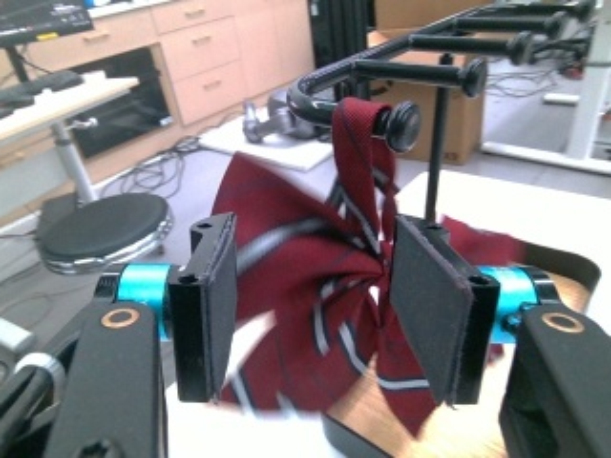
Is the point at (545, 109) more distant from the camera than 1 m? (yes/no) Yes
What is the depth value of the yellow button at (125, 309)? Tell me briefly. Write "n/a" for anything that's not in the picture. n/a
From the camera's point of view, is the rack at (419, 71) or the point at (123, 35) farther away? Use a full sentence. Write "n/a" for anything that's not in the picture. Of the point at (123, 35) and the rack at (419, 71), the camera is farther from the point at (123, 35).
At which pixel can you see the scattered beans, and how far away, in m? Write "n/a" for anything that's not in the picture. n/a
